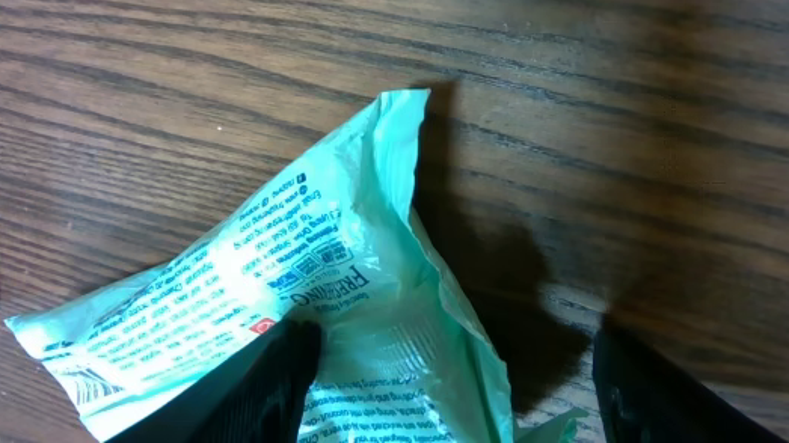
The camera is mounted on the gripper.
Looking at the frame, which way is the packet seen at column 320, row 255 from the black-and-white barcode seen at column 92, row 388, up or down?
Up
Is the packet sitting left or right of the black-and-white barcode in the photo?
Right
